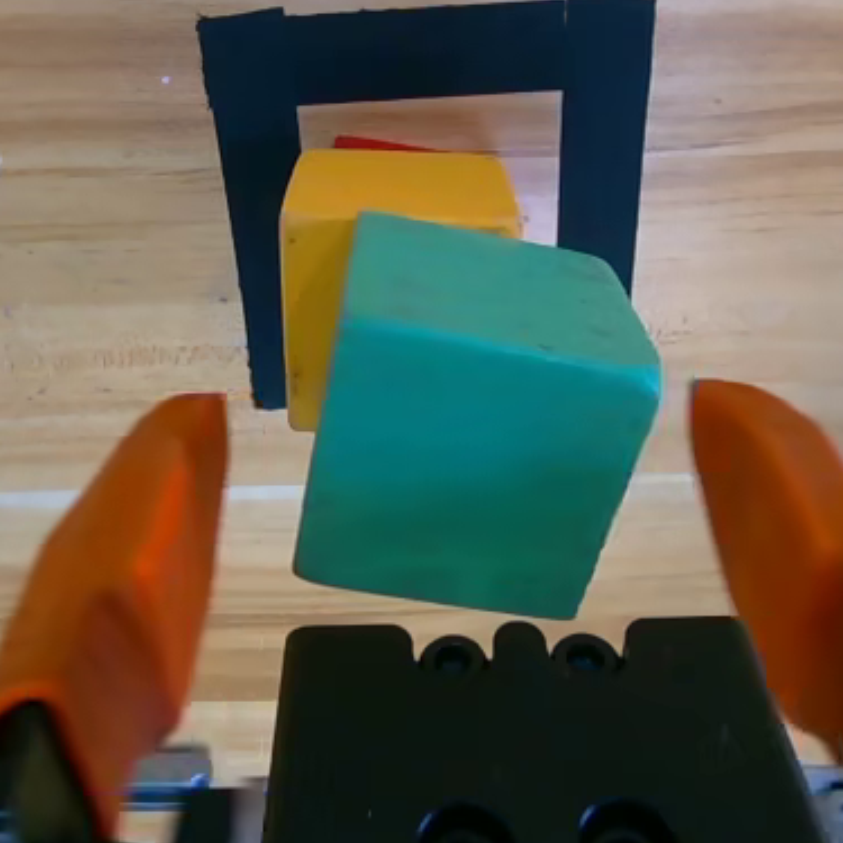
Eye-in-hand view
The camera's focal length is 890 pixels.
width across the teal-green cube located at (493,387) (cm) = 3.9
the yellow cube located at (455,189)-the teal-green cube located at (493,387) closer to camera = teal-green cube
